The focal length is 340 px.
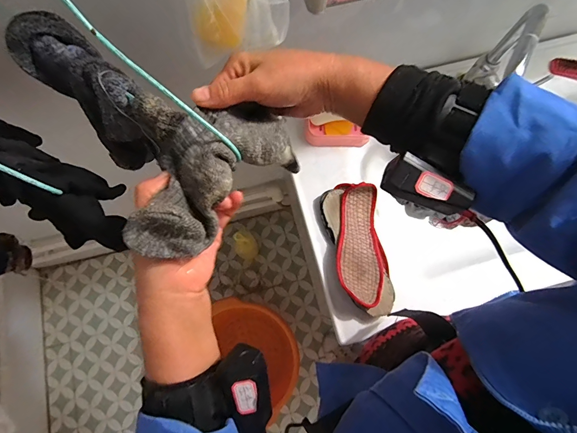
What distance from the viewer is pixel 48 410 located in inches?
46.65

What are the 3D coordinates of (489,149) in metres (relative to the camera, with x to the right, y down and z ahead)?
(0.148, -0.049, 0.251)

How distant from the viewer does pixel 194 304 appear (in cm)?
28.4

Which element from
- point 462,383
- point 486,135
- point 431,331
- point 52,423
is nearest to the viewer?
point 486,135

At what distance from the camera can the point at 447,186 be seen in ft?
0.891

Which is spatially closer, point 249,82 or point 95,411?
point 249,82

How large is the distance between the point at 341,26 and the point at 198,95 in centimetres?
65.2

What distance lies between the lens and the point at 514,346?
255 millimetres

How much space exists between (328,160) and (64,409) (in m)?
1.291

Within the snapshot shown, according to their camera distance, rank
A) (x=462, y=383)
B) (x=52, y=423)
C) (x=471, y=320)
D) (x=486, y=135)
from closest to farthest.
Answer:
(x=486, y=135)
(x=462, y=383)
(x=471, y=320)
(x=52, y=423)

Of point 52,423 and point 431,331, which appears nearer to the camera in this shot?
point 431,331

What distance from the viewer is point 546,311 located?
10.05 inches

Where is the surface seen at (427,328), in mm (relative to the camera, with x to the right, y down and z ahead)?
(166, 133, 404)

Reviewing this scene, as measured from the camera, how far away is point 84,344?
1.261 m

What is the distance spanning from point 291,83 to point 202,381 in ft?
0.813

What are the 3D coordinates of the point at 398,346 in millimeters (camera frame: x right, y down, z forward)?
(150, 178, 465)

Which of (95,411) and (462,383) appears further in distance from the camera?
(95,411)

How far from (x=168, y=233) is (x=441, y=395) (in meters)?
0.215

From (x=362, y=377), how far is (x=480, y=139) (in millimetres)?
331

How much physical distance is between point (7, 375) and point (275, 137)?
1290 mm

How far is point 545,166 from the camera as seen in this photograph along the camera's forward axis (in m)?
0.242

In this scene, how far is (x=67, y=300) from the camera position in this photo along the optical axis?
131.4 cm

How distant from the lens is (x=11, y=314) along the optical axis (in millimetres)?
1145
